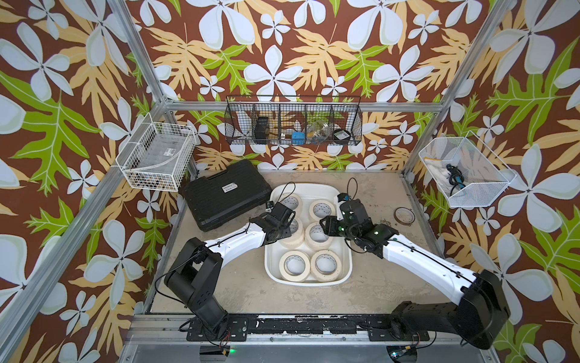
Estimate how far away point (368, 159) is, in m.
1.221
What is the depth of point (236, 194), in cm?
104.4
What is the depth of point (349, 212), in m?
0.625
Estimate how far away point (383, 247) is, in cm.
55.7
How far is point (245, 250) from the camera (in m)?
0.565
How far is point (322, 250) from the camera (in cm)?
86.1
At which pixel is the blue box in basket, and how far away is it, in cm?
(298, 137), 96.9 cm
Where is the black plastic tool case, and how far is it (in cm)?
(218, 197), 104.1 cm
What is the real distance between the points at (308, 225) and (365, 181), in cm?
47.1
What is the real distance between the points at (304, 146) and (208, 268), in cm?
80.4
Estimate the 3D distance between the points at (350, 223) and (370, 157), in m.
0.687
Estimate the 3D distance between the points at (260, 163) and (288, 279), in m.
0.679
